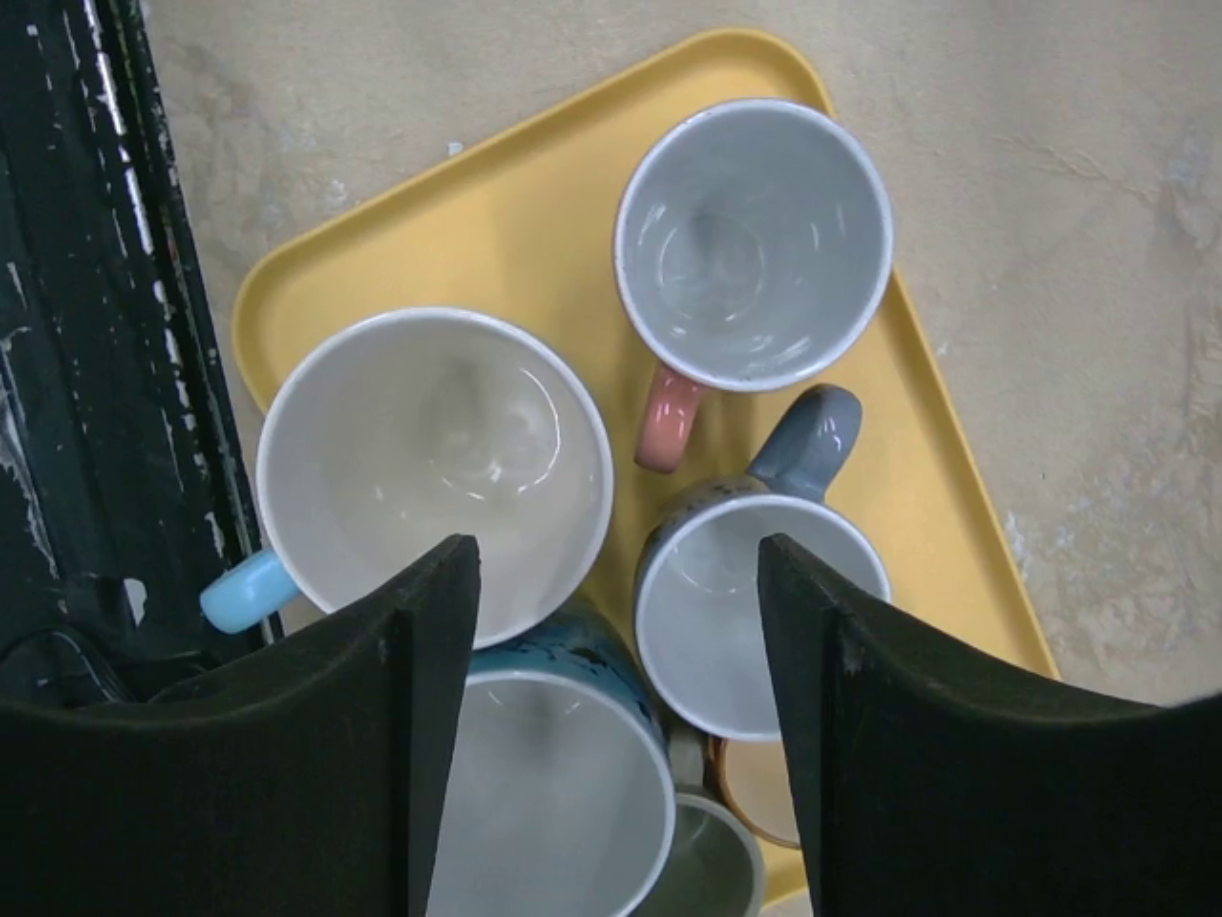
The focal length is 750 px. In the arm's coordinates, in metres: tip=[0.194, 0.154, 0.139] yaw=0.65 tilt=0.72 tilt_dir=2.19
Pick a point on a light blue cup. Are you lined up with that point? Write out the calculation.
Light blue cup: pixel (558, 822)
Where the gripper would land if it went straight down: (615, 516)
Error right in the picture ~ -0.017 m
Error up in the picture ~ -0.099 m
Picture right, in the arm's axes = (cos(yaw), sin(yaw)) = (cos(0.65), sin(0.65)) = (0.796, 0.605)
Picture up, in the arm's axes = (-sin(yaw), cos(yaw)) = (-0.605, 0.796)
Move = error right * picture right + error up * picture up = -0.017 * (0.796, 0.605) + (-0.099) * (-0.605, 0.796) = (0.046, -0.089) m
Target = tip + move = (0.194, 0.154) + (0.046, -0.089) = (0.240, 0.065) m
Distance to move = sqrt(0.046**2 + (-0.089)**2) = 0.100 m
Lined up (within 0.02 m)? 0.100 >= 0.02, so no
